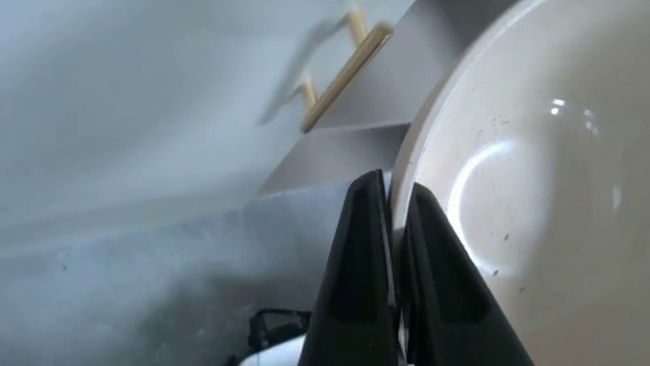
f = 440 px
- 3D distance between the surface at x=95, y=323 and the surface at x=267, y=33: 66.0 cm
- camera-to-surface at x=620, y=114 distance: 15.7 cm
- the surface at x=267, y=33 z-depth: 25.6 cm
